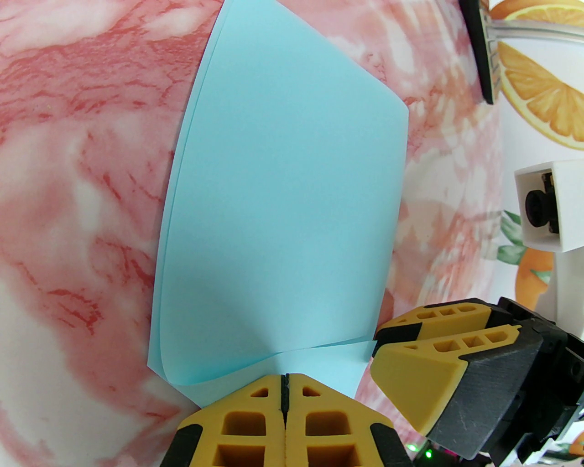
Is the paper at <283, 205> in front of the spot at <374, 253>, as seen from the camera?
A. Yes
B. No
A
